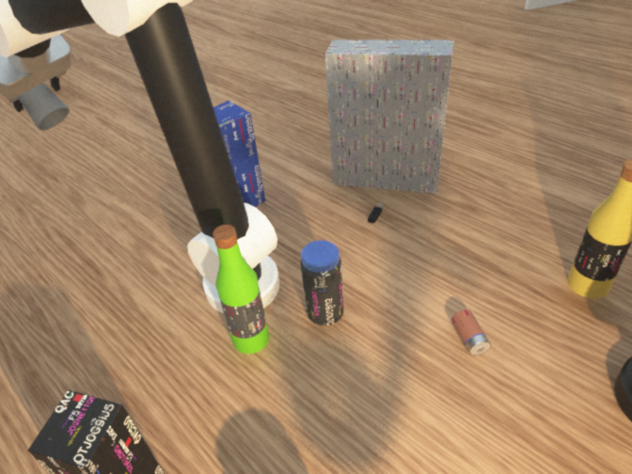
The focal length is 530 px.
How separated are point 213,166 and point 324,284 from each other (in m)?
0.235

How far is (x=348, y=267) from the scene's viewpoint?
942 millimetres

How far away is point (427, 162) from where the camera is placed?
3.378 ft

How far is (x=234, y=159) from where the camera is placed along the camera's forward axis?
38.72 inches

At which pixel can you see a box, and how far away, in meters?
[387,112], 0.976 meters

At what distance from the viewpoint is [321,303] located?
80.6cm

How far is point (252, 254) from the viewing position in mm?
821

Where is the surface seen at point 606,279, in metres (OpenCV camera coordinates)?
(0.436, 0.065, 0.830)

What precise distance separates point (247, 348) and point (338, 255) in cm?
20.4

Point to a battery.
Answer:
(471, 333)

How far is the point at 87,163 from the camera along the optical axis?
4.129 feet

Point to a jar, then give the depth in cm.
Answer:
[323, 282], 77.4 cm

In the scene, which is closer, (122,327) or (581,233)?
(122,327)

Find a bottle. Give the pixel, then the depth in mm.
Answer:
(609, 234), 773 mm

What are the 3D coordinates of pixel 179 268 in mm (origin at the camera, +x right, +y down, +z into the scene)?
(-256, 59, 968)

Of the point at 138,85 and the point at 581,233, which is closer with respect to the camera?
the point at 581,233

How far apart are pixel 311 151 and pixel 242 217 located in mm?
465

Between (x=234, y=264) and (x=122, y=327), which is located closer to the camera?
(x=234, y=264)

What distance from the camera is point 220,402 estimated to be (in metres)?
0.760

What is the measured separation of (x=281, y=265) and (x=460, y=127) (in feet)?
1.897

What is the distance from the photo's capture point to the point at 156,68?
2.072 ft
